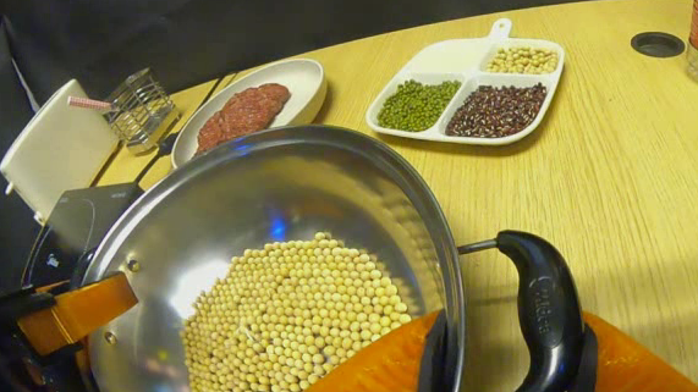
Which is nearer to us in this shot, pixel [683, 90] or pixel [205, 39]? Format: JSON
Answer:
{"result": "pixel [683, 90]"}
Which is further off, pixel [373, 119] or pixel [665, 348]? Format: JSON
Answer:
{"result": "pixel [373, 119]"}
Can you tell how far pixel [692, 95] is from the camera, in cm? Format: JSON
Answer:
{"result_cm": 21.7}
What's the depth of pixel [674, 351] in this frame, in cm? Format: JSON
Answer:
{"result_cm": 12.8}
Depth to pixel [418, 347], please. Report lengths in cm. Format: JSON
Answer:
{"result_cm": 12.2}
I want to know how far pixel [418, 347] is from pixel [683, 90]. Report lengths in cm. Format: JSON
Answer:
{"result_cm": 31.2}
